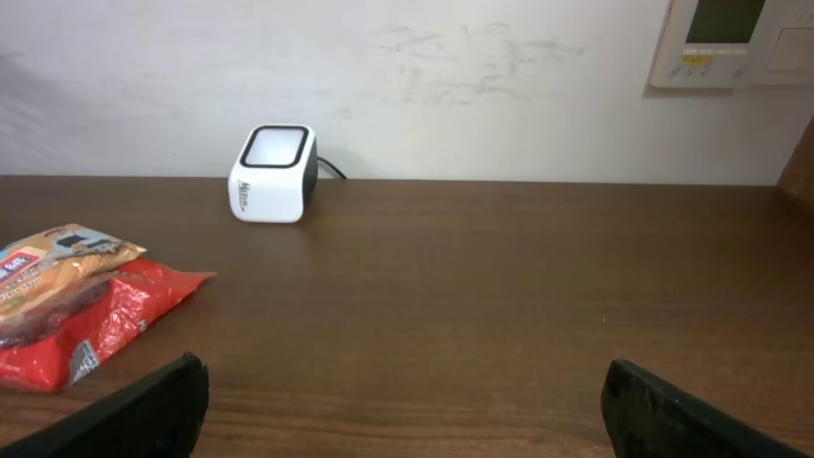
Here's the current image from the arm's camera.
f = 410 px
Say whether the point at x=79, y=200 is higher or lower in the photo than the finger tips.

The point at x=79, y=200 is higher in the photo.

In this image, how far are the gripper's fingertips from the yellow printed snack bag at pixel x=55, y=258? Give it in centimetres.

Distance is 40.6 cm.

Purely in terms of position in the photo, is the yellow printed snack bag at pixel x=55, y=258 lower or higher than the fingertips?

In the photo, the yellow printed snack bag at pixel x=55, y=258 appears higher than the fingertips.

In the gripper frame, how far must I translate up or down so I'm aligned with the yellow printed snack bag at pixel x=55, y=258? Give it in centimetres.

Go 10.4 cm down.

